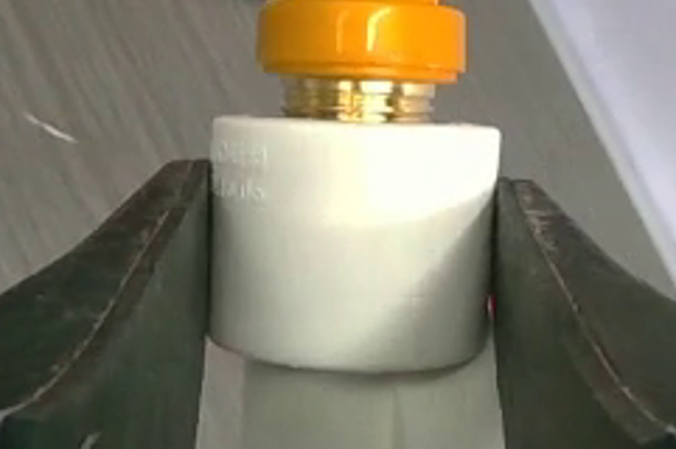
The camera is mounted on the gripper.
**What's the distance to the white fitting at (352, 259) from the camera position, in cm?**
About 13.0 cm

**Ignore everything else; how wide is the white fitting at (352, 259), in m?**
About 0.035 m

